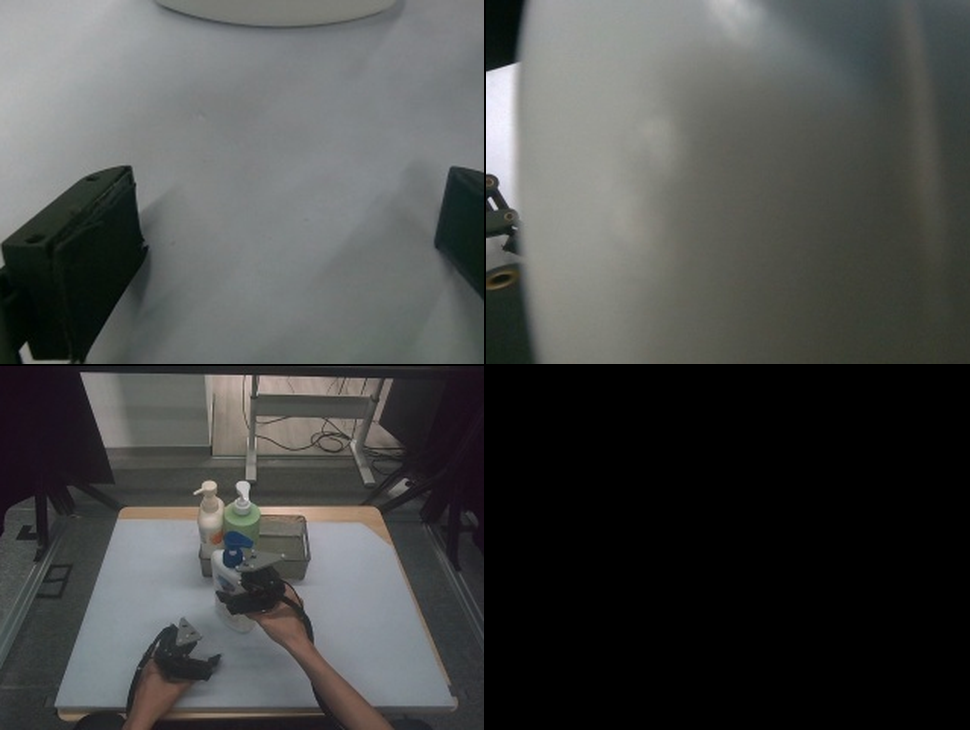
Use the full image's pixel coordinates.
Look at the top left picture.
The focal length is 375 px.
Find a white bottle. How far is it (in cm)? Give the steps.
Position in the image: (274, 4)
Opposite edges: (166, 7), (388, 7)
Size in pixels = 388 - 166 = 222 px
True size ≈ 8.4 cm
Depth = focal length · true size / size in pixels = 375 · 8.4 / 222 = 14.2 cm
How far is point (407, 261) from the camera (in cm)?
10.0
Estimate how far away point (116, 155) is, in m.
0.11
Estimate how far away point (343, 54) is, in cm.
13.1
